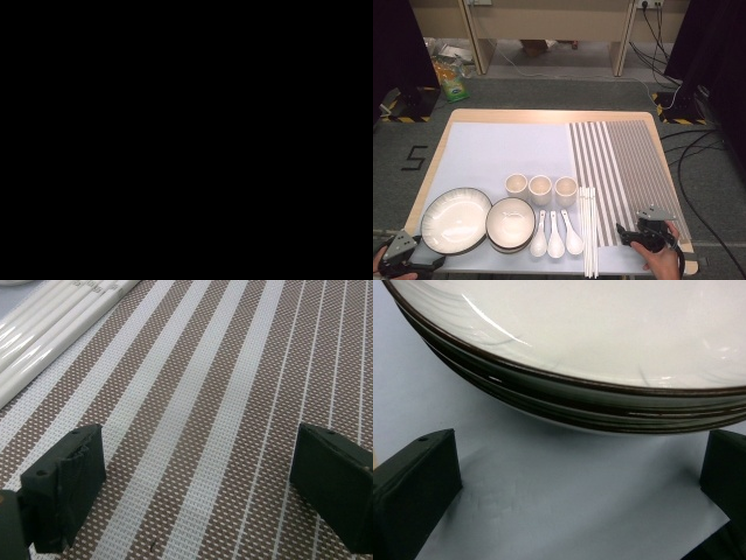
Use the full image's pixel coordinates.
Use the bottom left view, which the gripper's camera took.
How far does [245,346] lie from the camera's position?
0.14 metres

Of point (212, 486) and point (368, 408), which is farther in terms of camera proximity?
point (368, 408)

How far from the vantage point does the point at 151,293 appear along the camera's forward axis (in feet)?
0.53

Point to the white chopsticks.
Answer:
(15, 355)

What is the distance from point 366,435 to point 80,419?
5.03 inches

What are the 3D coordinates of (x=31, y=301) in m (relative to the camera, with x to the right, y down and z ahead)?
(-0.092, -0.070, 0.145)

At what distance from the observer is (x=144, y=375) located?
4.99 inches

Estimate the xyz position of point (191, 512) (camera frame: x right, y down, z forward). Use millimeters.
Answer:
(2, 35, 95)

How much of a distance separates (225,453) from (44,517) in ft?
0.23

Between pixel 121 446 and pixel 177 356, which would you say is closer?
pixel 121 446

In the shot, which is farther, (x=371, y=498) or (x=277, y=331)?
(x=277, y=331)

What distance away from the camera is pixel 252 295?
16.1cm

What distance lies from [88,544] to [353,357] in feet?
0.50

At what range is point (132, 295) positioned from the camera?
0.16 meters

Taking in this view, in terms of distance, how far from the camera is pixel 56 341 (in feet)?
0.43

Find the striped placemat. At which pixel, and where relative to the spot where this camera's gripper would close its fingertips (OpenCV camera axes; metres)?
(230, 397), offset (0.017, -0.017, 0.009)

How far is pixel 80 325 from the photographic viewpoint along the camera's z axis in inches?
5.53

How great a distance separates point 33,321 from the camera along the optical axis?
0.449 feet

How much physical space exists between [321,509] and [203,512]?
0.129ft
